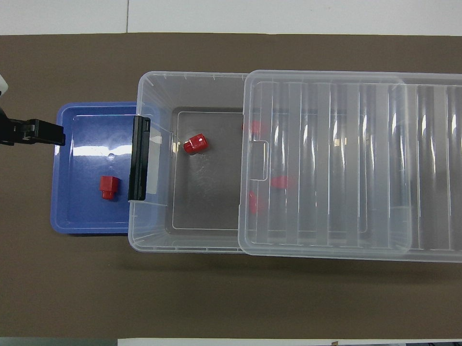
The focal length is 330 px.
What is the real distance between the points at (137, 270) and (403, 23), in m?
0.960
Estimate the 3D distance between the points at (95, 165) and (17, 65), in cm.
36.1
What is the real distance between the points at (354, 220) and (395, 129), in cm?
21.3
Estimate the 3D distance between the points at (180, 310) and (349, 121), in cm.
60.7
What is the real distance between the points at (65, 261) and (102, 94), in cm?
44.0
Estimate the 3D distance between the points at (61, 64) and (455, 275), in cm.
116.5
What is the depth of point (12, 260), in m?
0.836
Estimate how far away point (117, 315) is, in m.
0.812
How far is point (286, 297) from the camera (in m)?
0.819
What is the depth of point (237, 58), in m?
0.892
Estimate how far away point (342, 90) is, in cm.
71.0
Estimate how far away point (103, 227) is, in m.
0.818
